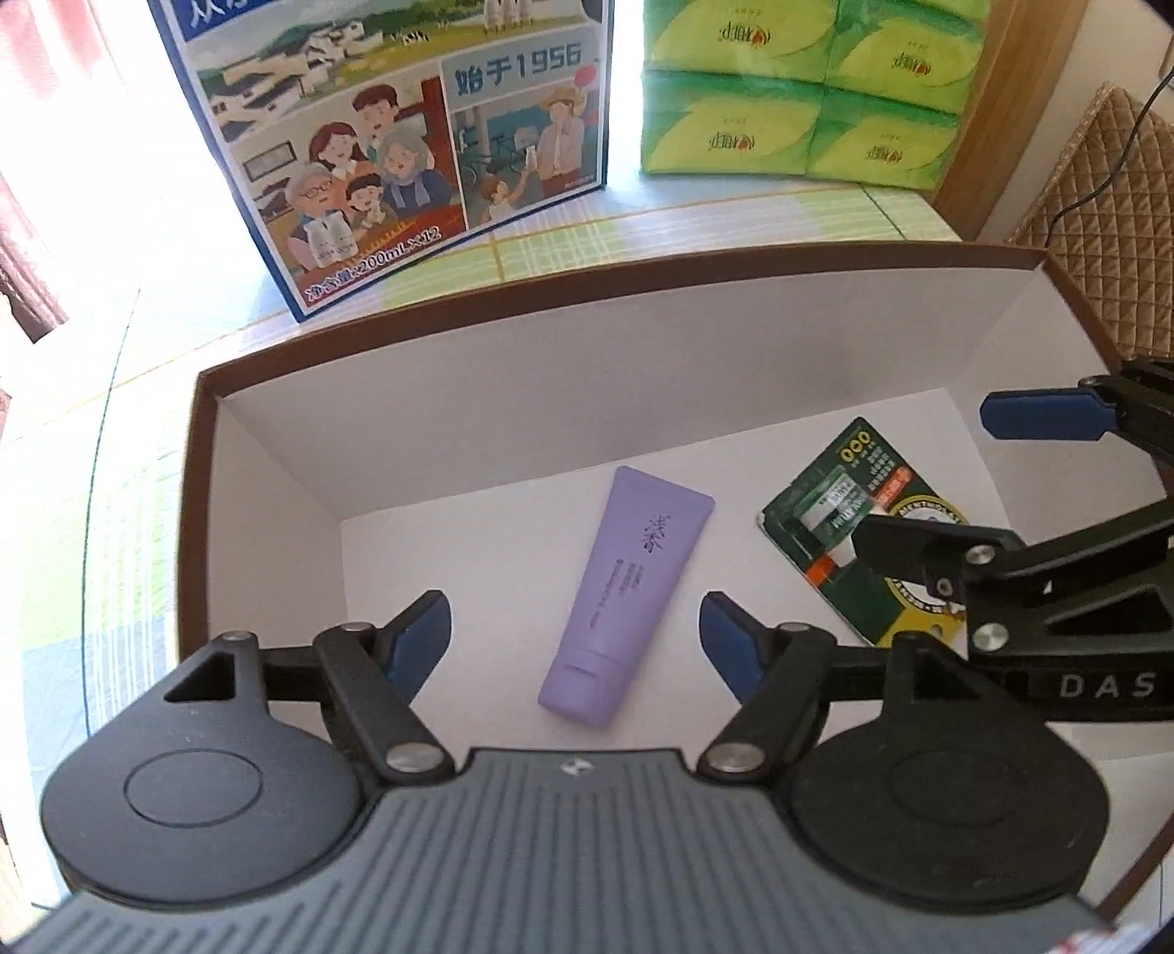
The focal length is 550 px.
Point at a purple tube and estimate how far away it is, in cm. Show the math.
Pixel: (654, 521)
Opposite edges: (580, 586), (662, 616)
Size in pixels = √((662 - 580)² + (616 - 586)²) = 87 px
True size ≈ 3.4 cm
Distance from the camera = focal length × true size / size in pixels = 550 × 3.4 / 87 = 21.5 cm
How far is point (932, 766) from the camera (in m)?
0.050
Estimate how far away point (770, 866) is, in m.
0.041
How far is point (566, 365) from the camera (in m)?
0.176
